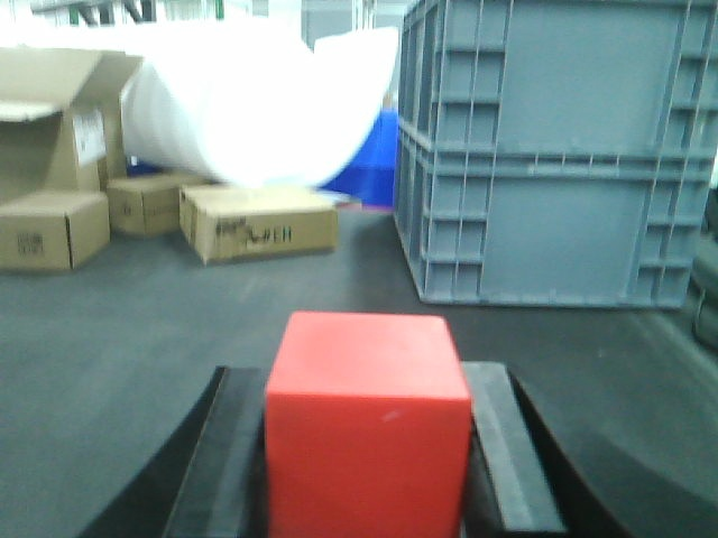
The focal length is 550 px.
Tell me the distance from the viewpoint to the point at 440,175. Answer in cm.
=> 76.5cm
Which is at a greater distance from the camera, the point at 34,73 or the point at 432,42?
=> The point at 34,73
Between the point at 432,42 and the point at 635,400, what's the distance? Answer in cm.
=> 53.9cm
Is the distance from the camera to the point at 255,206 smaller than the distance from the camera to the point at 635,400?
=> No
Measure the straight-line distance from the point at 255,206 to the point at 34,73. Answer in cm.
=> 52.1cm
